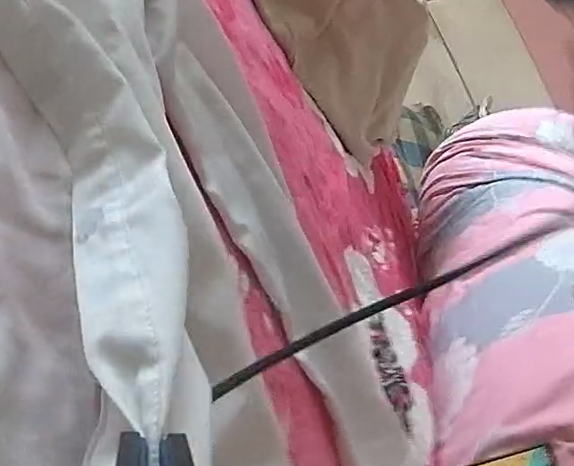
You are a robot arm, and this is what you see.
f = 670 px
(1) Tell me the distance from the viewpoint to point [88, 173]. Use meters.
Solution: 0.255 m
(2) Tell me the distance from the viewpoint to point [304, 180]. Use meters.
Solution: 0.630 m
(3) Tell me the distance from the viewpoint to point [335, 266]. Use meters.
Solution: 0.614 m
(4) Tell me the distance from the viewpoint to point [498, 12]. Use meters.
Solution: 1.579 m
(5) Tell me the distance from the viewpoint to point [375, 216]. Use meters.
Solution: 0.907 m
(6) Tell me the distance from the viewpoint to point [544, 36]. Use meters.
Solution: 1.553 m
